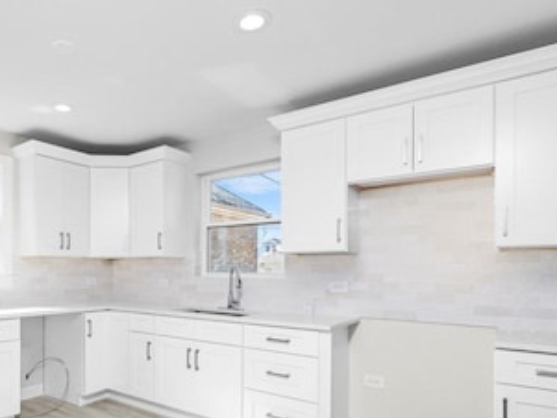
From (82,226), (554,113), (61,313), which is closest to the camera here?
(554,113)

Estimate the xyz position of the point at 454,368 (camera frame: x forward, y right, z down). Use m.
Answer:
(3.14, 1.06, 1.06)

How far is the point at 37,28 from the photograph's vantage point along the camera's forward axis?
7.29 ft

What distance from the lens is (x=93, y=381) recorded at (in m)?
3.50

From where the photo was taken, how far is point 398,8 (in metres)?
2.52

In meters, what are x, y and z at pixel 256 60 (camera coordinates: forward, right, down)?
(2.89, -0.19, -0.87)

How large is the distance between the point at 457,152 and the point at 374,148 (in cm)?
46

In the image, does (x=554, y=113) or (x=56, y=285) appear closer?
(x=554, y=113)

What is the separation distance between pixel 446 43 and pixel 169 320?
8.48ft

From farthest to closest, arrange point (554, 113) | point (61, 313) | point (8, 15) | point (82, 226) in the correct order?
point (82, 226)
point (61, 313)
point (554, 113)
point (8, 15)

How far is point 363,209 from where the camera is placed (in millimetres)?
3543

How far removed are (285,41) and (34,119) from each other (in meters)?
2.18

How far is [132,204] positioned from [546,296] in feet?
10.6

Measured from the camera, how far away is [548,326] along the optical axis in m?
2.99

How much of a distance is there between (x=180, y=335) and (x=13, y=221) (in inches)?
74.7

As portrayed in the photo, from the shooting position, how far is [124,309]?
3751mm

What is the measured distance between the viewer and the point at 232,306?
152 inches

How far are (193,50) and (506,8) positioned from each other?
4.98 feet

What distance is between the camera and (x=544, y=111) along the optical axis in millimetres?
2889

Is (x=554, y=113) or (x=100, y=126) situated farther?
(x=100, y=126)

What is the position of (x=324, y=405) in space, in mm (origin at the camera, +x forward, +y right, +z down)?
(2875, 269, 1276)

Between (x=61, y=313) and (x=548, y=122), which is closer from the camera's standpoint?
(x=548, y=122)

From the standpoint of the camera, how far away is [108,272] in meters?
4.65
